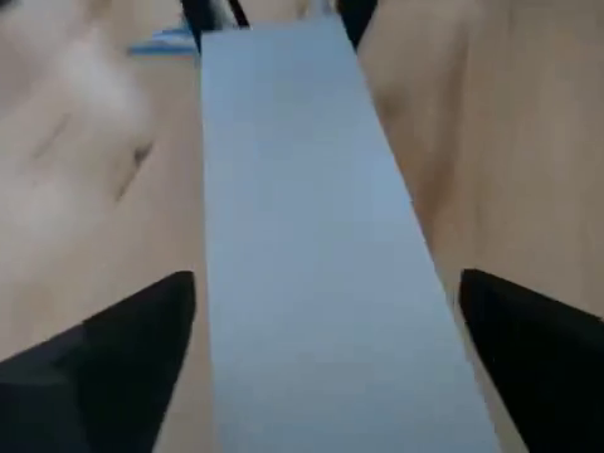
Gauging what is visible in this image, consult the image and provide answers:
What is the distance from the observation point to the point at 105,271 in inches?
5.99

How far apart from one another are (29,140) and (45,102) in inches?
1.11

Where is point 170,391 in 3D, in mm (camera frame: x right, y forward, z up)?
(-30, 92, -38)

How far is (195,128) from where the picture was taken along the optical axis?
19.2cm

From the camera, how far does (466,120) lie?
18.5 cm

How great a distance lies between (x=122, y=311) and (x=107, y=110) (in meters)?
0.16

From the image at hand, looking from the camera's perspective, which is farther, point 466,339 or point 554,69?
point 554,69

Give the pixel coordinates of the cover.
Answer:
[318,252]

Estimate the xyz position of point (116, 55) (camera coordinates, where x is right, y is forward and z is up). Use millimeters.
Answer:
(-106, 231, 98)

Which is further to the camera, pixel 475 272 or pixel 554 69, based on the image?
pixel 554 69

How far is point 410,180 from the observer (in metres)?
0.17

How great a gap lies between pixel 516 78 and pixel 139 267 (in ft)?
0.63

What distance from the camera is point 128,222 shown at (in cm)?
16.4

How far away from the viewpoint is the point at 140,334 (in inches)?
3.04

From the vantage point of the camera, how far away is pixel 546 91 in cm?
19.3

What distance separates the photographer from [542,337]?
7.7 cm

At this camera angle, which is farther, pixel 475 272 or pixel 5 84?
pixel 5 84

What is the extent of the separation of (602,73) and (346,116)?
0.15 metres
